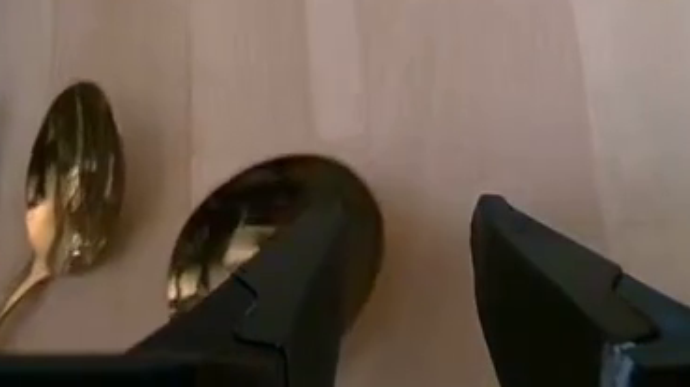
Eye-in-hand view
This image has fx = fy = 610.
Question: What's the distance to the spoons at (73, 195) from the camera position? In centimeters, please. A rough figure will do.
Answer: 15 cm

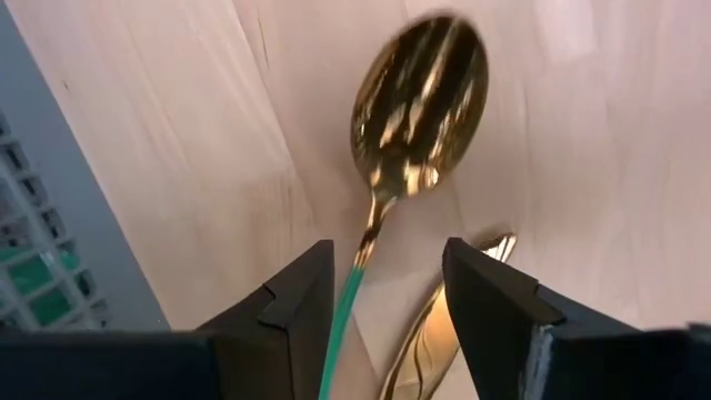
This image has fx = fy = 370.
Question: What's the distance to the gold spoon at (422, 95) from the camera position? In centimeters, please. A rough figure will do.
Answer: 10 cm

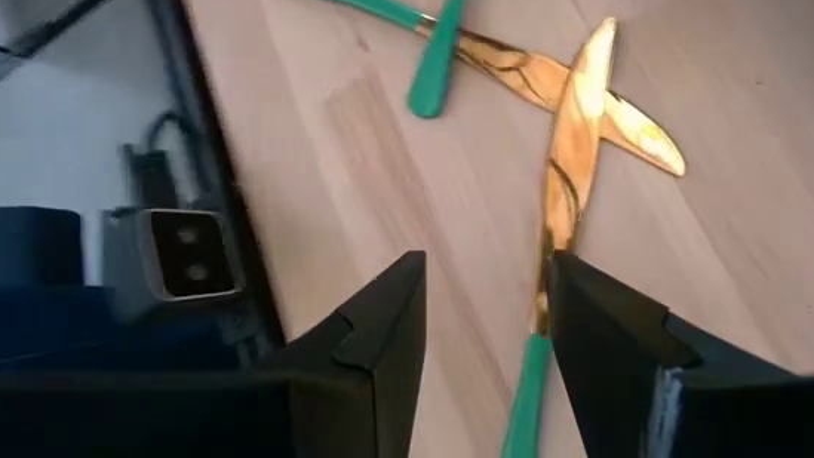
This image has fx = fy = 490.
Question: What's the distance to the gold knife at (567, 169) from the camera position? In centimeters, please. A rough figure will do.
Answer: 20 cm

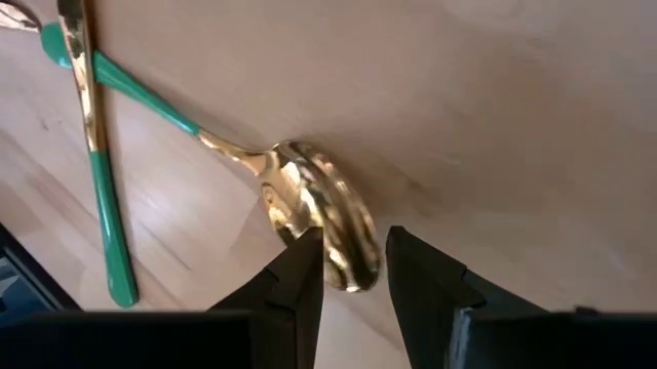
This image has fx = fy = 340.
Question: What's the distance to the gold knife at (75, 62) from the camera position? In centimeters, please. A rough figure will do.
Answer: 17 cm

